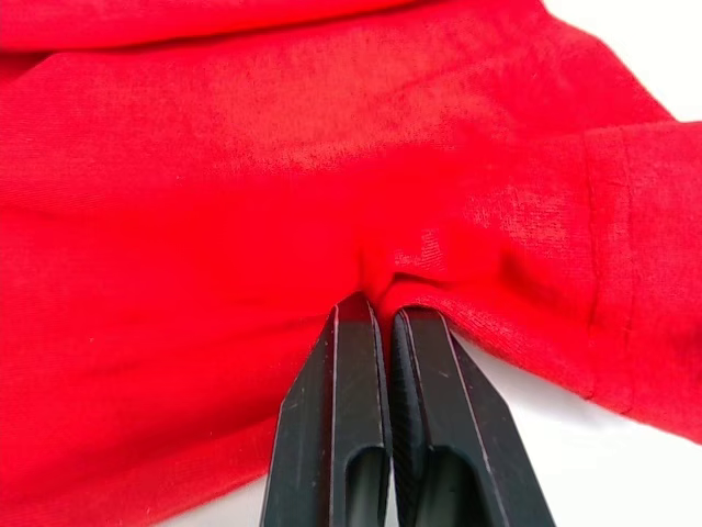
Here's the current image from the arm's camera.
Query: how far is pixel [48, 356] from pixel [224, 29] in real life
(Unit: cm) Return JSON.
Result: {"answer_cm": 9.0}
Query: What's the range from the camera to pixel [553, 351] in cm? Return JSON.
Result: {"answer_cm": 8.2}
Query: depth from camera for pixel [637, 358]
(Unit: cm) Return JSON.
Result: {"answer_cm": 8.2}
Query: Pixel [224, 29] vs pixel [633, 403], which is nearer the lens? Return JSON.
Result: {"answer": "pixel [633, 403]"}
